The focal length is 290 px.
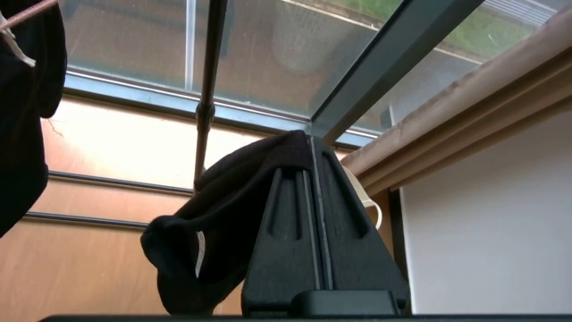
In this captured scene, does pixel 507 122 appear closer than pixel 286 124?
Yes

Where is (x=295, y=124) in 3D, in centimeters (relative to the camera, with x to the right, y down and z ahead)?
(5.5, -17.8, 146.7)

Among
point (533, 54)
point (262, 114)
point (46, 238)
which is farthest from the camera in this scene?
point (262, 114)

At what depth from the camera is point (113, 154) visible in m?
1.136

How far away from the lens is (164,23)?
1037 mm

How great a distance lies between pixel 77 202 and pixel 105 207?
9.4cm

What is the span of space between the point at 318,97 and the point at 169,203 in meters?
0.797

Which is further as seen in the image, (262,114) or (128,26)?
(262,114)

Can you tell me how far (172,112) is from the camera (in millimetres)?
1287

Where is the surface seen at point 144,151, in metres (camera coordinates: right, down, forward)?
(-0.570, -0.035, 1.182)

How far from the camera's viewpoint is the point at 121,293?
984mm

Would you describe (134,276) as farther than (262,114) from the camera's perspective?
No

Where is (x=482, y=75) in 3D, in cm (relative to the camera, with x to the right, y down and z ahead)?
(53.3, -22.8, 78.1)

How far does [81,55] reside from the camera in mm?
1141

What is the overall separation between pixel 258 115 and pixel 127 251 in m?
0.791

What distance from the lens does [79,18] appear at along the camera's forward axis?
992 mm

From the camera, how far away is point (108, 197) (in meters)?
1.075

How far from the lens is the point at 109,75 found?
4.000 feet

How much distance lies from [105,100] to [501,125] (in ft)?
4.715

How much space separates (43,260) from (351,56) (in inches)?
50.79

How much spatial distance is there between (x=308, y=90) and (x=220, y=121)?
1.404 feet

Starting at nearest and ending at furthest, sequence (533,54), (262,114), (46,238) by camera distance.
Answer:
(533,54) < (46,238) < (262,114)

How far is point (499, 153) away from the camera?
0.955 meters
